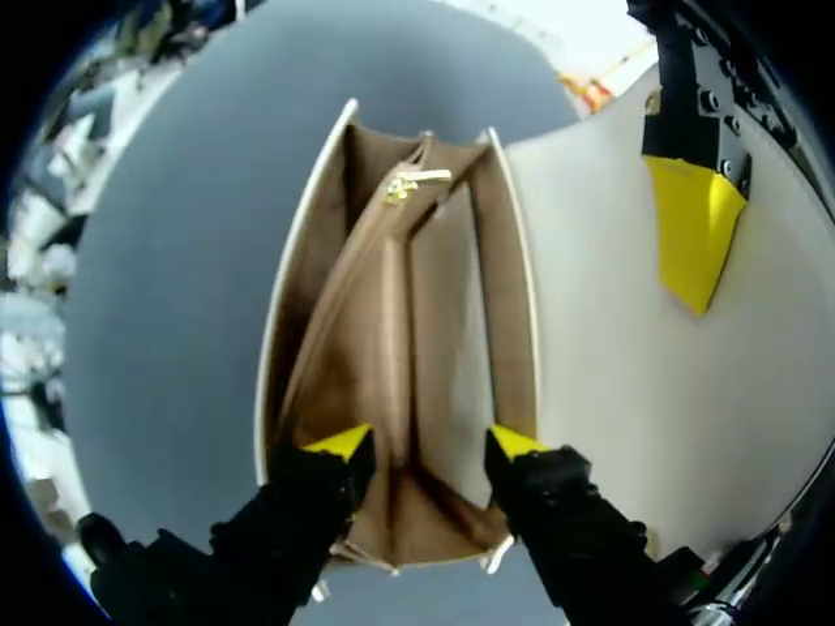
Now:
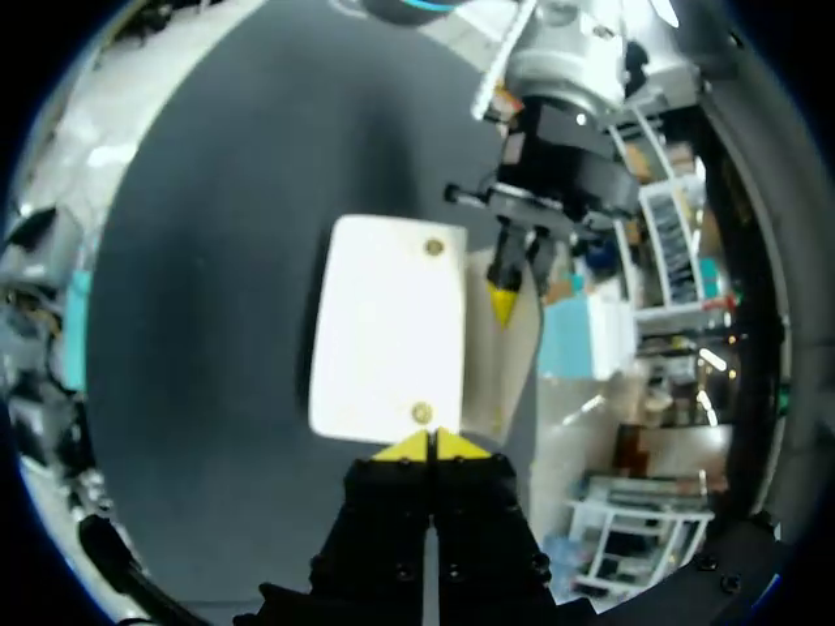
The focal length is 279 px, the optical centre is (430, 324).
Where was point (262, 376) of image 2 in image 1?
[211, 386]
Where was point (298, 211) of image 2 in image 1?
[282, 169]
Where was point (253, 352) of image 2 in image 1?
[202, 353]
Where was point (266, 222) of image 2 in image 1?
[240, 185]
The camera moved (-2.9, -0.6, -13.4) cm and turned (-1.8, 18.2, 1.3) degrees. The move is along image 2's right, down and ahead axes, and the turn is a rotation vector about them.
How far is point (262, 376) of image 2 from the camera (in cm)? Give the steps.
In image 1: (211, 386)
Lens distortion: too large to triangulate
Estimated depth ≈ 22.5 cm
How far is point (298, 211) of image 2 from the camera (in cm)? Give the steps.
In image 1: (282, 169)
Lens distortion: too large to triangulate
Estimated depth ≈ 26.1 cm
